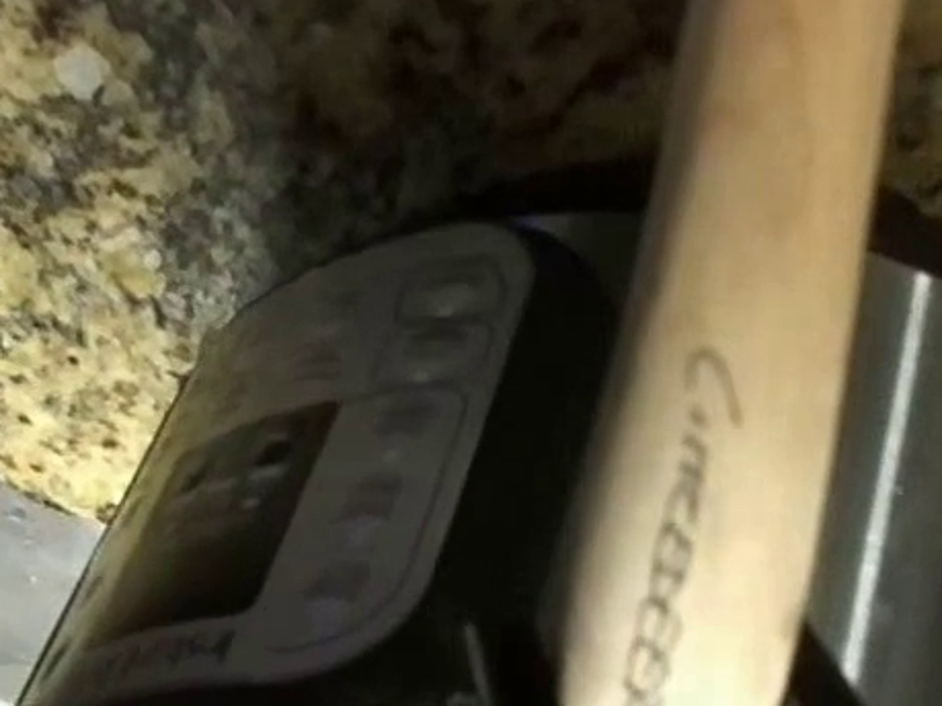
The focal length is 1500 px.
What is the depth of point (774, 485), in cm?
14.6
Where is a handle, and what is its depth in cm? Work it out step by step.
Position in the image: (762, 290)
Edge pixels: (624, 329), (847, 376)
Span in pixels = sqrt((847 - 624)**2 + (376 - 329)**2) = 228 px
True span ~ 2.2 cm
Depth = focal length * true span / span in pixels = 1500 * 2.2 / 228 = 14.5 cm
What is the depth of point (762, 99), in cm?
14.5
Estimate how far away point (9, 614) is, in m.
0.902
